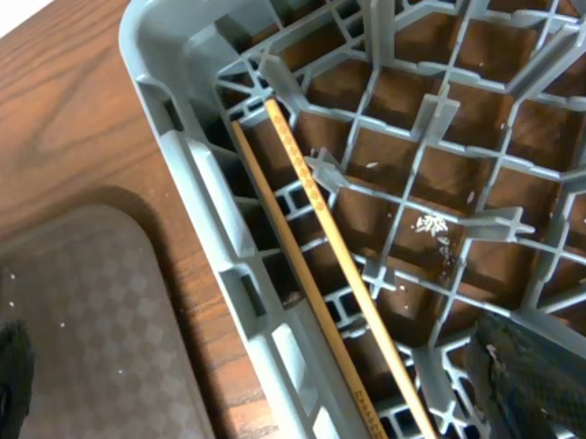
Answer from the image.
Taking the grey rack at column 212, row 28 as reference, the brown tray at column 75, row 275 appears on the left side in the photo.
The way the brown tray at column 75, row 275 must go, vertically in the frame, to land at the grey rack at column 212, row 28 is up.
